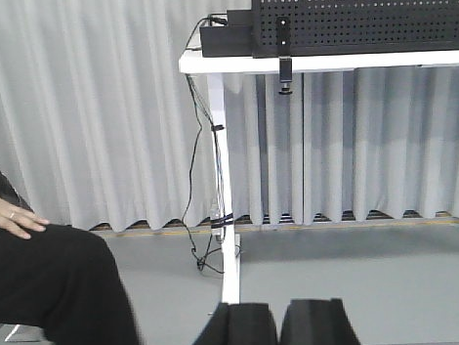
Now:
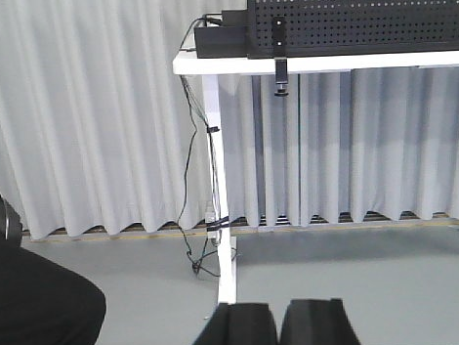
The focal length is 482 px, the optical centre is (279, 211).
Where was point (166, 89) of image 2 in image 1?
[171, 89]
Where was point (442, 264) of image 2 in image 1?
[444, 262]
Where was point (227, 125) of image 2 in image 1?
[231, 124]
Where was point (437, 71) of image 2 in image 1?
[439, 71]
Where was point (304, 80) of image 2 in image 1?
[307, 80]
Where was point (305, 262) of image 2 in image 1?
[308, 259]
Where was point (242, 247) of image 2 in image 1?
[246, 245]
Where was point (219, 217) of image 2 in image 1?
[223, 214]
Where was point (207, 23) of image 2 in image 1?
[212, 23]
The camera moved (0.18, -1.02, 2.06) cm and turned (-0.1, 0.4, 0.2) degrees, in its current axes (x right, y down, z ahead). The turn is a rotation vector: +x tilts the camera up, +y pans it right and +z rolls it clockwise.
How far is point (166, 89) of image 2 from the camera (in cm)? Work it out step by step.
Match in image 1: (171, 89)
Lens distortion: small
Without the rotation = (171, 89) rotated by (0.1, -0.4, -0.2) degrees = (167, 88)
Shift in x = 167 - 166 = 1 px, too small to triangulate
Depth ≈ 187.5 cm
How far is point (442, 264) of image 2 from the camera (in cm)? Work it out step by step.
Match in image 1: (444, 262)
Lens distortion: small
Without the rotation = (444, 262) rotated by (0.1, -0.4, -0.2) degrees = (440, 260)
Shift in y = 260 - 264 = -4 px, too small to triangulate
Depth ≈ 188.0 cm
